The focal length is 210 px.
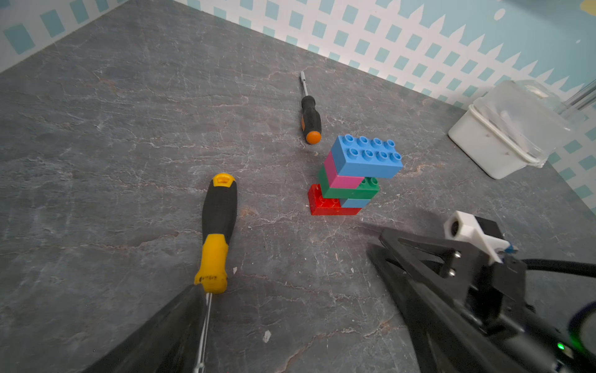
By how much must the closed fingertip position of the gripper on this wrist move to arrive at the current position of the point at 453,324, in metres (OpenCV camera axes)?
(0.050, -0.006, -0.027)

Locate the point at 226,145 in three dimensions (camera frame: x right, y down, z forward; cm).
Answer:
(-9.9, -4.6, 27.8)

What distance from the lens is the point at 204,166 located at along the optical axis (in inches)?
9.82

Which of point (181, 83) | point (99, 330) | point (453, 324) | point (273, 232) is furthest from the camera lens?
point (181, 83)

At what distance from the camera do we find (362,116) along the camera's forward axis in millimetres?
421

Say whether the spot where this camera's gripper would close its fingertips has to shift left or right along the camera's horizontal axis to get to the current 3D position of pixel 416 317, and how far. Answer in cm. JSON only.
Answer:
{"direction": "right", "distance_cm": 4.8}

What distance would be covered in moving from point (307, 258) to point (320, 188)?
7.7 cm

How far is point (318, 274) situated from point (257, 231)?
0.08 m

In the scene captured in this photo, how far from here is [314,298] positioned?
203mm

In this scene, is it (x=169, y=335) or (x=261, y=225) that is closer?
(x=169, y=335)

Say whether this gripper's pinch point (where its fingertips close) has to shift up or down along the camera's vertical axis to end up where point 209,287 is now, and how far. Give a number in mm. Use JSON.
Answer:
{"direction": "down", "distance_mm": 27}

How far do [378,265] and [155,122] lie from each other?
1.052 ft

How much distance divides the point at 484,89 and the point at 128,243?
0.87 m

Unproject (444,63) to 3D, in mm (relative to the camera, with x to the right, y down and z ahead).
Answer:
(390, -302, 564)

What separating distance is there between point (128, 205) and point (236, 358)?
0.16 meters

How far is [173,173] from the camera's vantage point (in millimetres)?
233

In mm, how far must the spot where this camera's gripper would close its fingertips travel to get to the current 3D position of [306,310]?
118

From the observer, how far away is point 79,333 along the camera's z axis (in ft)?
0.48

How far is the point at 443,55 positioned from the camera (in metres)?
0.55

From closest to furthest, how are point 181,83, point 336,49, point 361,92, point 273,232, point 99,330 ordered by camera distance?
point 99,330
point 273,232
point 181,83
point 361,92
point 336,49

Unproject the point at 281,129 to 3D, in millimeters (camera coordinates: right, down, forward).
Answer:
(-31, -77, 327)

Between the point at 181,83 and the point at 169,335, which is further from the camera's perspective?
the point at 181,83

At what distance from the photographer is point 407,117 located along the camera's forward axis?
48.1 centimetres

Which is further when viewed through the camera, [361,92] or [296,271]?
[361,92]

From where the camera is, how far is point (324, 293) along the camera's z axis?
0.21 m

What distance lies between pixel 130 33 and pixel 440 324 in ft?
1.70

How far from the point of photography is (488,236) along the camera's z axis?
0.23m
